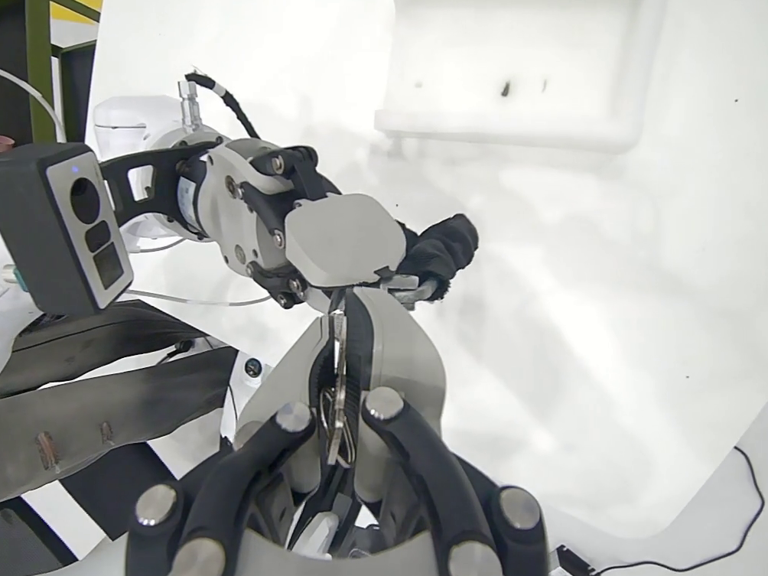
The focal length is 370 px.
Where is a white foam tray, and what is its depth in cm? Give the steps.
Location: (524, 56)
Edge pixels: (392, 35), (653, 57)
Apparent size = sqrt((653 - 392)^2 + (57 - 35)^2) = 262 px
Real size ≈ 26.4 cm
Distance = focal length * real size / apparent size = 370 * 26.4 / 262 = 37.3 cm
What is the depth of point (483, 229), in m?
0.416
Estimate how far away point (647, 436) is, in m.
0.397
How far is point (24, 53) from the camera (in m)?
0.848
